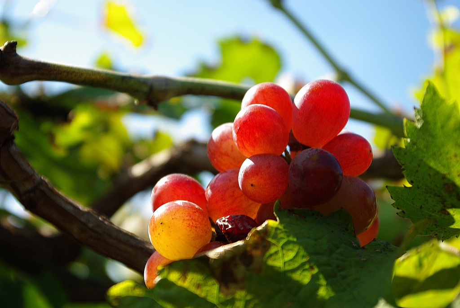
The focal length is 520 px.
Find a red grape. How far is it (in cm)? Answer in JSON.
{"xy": [320, 112], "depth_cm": 17.2}
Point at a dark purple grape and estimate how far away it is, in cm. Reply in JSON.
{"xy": [314, 176], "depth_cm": 15.2}
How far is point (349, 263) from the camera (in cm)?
14.8
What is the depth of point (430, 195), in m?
0.162
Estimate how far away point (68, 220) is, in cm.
18.4
